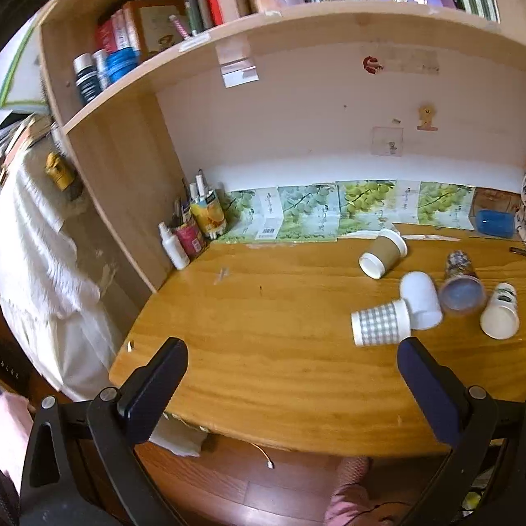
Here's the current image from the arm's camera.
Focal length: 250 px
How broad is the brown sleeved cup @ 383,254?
about 2.4 inches
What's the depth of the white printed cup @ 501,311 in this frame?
about 11.6 inches
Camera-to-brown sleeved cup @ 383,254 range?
about 17.6 inches
